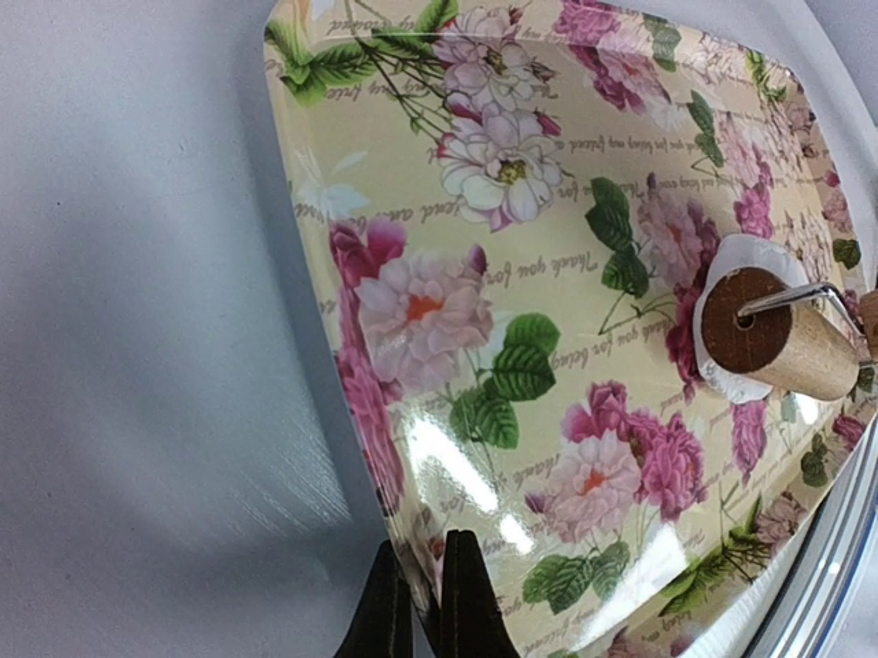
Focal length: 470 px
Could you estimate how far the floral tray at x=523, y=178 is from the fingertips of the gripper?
3.8 inches
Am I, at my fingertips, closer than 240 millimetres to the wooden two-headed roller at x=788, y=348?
yes
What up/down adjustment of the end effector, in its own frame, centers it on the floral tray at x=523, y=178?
2.8 inches up
